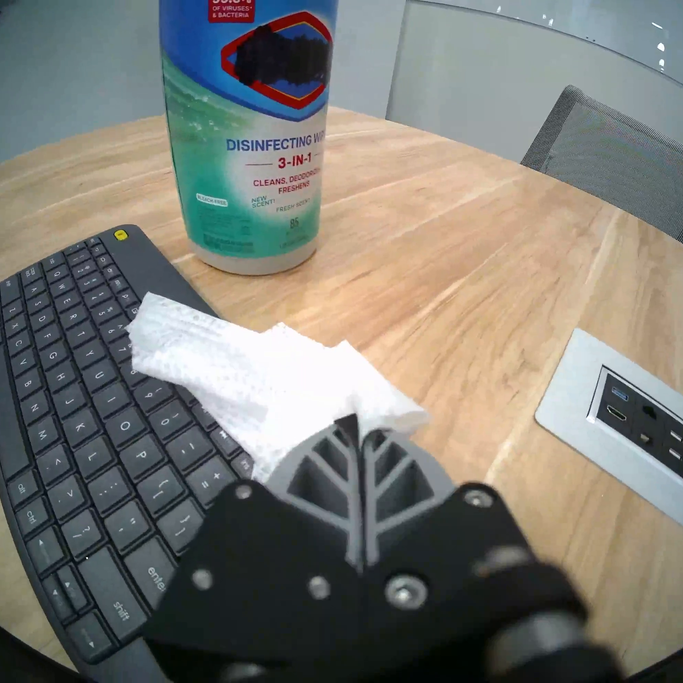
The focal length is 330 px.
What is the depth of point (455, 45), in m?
1.967
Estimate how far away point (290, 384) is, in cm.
14.8
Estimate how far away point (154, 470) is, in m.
0.128
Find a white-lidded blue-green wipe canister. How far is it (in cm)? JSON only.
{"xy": [245, 65], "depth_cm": 15.4}
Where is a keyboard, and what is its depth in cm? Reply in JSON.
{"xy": [110, 461], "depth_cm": 12.7}
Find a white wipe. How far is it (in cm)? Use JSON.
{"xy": [272, 387], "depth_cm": 14.5}
